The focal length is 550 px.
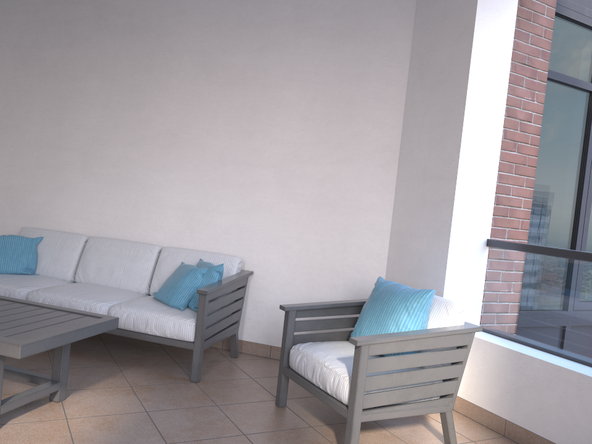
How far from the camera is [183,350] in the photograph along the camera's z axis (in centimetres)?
414

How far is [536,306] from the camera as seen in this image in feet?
10.6

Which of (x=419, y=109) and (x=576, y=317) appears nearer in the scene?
(x=576, y=317)

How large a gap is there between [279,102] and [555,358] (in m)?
2.54

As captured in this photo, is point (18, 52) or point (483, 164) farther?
point (18, 52)

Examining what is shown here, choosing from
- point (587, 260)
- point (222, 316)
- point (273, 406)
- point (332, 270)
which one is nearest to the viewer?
point (587, 260)

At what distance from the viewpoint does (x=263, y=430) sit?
2.86 meters

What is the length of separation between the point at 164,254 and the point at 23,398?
66.2 inches

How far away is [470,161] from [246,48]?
1.94 metres

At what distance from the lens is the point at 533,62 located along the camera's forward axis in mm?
3650

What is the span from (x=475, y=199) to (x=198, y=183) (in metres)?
2.11

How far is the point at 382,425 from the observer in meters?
3.10

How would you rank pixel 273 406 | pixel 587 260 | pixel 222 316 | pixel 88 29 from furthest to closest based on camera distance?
1. pixel 88 29
2. pixel 222 316
3. pixel 273 406
4. pixel 587 260

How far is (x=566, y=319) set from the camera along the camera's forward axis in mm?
3062

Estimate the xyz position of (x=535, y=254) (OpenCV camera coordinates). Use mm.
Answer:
(1431, 195, 3267)

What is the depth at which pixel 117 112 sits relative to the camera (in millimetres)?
4552

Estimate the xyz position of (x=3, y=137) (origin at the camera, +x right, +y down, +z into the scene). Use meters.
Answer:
(-2.62, -0.76, 4.88)

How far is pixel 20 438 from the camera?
248 centimetres

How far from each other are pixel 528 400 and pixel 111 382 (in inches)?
95.2

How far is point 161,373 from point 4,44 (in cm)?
337

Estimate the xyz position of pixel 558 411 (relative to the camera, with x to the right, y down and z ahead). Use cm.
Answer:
(137, 98, 285)

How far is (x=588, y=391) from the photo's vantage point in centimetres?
271

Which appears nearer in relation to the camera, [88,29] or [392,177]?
[392,177]
